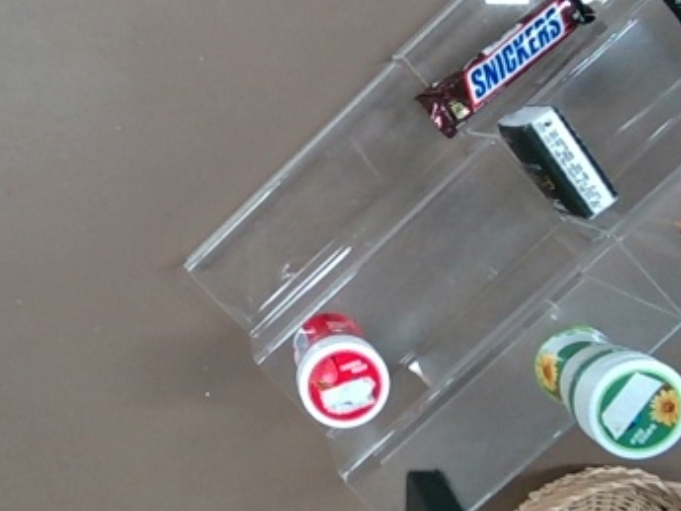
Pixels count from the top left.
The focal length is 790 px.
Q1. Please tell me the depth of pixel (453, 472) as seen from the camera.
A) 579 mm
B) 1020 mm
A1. A

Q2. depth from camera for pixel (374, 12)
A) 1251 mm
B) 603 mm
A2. B

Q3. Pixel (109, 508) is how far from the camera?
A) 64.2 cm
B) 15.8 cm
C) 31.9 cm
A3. A

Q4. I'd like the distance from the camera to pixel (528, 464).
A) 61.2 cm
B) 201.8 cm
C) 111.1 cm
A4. A

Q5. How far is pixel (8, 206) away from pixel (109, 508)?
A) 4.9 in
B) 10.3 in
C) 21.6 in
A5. B

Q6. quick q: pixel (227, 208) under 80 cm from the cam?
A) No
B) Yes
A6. B

